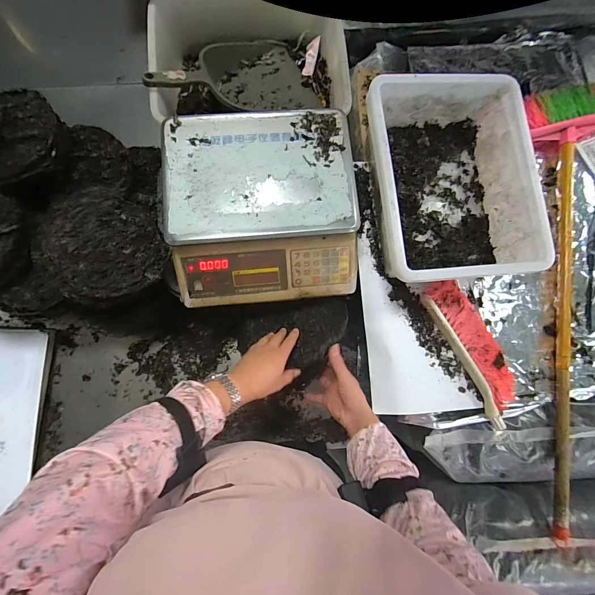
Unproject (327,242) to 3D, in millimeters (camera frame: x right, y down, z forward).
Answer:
(54, -98, 563)

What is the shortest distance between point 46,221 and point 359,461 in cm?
65.0

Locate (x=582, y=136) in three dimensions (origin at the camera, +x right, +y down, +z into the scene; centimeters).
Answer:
(62.4, -35.1, 69.4)

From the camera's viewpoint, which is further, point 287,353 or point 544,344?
point 544,344

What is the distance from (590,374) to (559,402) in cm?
9.7

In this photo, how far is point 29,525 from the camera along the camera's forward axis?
220mm

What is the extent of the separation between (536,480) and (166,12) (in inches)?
48.56

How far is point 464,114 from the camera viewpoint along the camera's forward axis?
2.098ft

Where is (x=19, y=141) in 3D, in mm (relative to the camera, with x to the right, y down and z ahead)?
(-547, -307, 624)

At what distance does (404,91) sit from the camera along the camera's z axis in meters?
0.579

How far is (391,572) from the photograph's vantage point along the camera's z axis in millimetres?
228

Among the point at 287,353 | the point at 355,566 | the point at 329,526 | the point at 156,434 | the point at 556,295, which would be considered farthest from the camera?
the point at 556,295

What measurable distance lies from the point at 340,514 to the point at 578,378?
651mm

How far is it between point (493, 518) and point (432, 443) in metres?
0.206

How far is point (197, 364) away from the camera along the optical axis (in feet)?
2.505

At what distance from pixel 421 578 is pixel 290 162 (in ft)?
1.811

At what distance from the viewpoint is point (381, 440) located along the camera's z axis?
0.487m

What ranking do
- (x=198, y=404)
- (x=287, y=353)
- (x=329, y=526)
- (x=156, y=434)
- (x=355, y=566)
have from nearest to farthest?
(x=355, y=566) < (x=329, y=526) < (x=156, y=434) < (x=198, y=404) < (x=287, y=353)

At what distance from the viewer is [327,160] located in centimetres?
55.5

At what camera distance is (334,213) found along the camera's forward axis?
538mm

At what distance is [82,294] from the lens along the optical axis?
54.3cm

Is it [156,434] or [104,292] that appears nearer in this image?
[156,434]
